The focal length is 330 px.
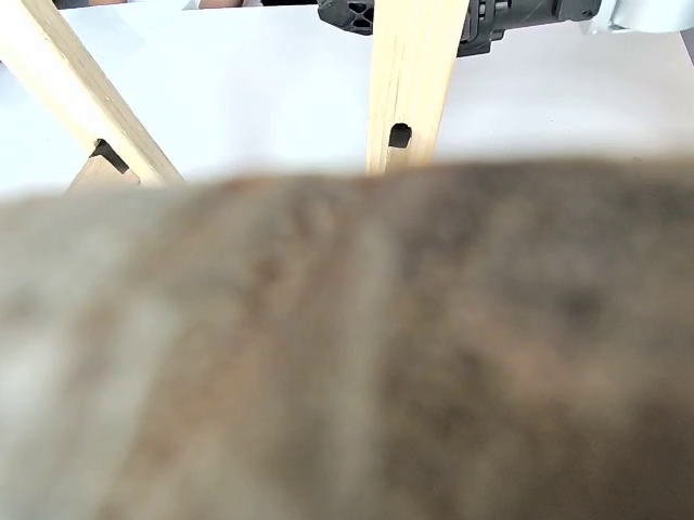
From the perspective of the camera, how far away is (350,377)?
0.064 meters

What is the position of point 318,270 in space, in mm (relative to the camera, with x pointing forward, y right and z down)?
(80, -10, -3)

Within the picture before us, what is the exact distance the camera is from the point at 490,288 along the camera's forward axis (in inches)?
2.86

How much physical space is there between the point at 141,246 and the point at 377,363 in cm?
7.3

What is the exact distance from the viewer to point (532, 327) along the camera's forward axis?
0.066 metres

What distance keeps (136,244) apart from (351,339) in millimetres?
68

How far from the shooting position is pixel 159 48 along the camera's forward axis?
53.9 centimetres

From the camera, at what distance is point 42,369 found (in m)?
0.074

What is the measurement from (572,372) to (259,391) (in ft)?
0.193

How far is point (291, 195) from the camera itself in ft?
0.318

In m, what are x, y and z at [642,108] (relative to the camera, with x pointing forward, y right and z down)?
(0.339, 0.294, -0.180)

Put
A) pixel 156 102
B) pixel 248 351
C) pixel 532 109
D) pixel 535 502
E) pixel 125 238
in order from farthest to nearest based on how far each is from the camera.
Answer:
pixel 156 102 → pixel 532 109 → pixel 125 238 → pixel 248 351 → pixel 535 502

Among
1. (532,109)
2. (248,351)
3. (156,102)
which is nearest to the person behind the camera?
(248,351)

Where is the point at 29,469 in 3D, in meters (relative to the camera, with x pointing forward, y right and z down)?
(0.062, -0.063, 0.036)

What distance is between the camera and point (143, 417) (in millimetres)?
65

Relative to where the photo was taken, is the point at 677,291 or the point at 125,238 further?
the point at 125,238

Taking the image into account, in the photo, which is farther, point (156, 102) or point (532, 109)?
point (156, 102)

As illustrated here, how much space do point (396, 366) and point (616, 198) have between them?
0.070m

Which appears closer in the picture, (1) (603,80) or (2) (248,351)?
(2) (248,351)

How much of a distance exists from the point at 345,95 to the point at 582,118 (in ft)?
0.880

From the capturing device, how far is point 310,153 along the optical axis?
37.3 cm

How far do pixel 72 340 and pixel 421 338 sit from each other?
8.1 centimetres

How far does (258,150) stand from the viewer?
38.7 cm
